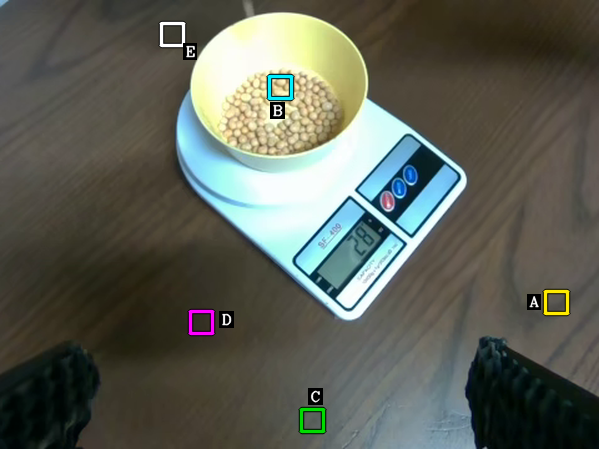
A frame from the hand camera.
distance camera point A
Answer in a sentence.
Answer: The estimated depth of point A from the camera is 299 millimetres.
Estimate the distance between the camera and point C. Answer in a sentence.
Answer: As far as I can tell, point C is 272 millimetres from the camera.
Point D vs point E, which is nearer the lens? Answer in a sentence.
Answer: Comparing how far point D and point E are from the camera, the nearer is point D.
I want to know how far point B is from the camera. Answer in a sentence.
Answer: The z-distance from the camera to point B is 310 millimetres.
